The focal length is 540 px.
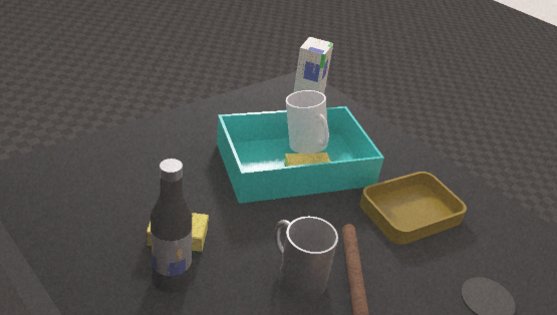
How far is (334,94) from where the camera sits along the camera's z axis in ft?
4.687

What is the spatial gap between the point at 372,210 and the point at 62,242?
0.555 metres

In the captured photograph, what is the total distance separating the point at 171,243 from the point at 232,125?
0.426 m

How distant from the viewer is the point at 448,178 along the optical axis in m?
1.182

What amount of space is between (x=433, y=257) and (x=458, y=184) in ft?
0.835

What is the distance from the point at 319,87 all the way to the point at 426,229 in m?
0.425

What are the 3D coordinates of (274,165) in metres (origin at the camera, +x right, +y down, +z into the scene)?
(-0.008, 0.016, 1.146)

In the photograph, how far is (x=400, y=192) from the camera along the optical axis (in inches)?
44.02

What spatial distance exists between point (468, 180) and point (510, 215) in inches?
4.93

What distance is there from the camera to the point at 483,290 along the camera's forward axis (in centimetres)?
91.9

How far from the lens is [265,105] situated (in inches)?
52.86

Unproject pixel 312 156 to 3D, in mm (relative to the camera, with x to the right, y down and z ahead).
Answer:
(73, -1, 1135)

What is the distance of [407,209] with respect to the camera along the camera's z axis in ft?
3.530

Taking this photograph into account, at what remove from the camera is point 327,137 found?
108.6cm

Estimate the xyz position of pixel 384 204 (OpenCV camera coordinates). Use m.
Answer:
(0.218, 0.095, 1.081)

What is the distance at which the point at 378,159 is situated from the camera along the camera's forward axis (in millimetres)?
1085

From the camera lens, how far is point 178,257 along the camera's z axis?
813 millimetres

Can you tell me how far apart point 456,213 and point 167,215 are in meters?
0.572
